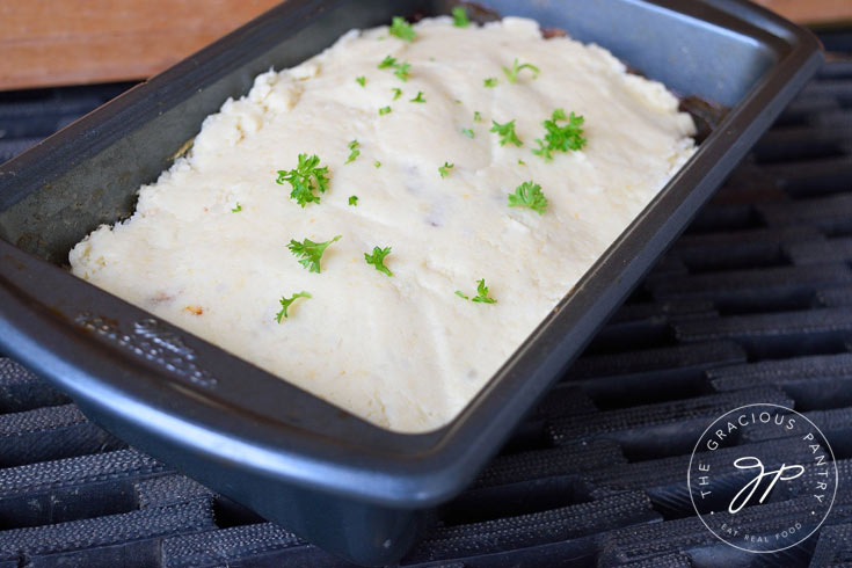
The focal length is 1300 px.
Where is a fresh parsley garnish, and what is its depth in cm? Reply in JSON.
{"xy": [305, 180], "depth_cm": 41.3}
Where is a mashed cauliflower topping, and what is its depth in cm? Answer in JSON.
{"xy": [399, 208], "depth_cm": 41.5}
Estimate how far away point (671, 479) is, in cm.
41.6
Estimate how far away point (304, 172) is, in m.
0.416
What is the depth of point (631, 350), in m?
0.472
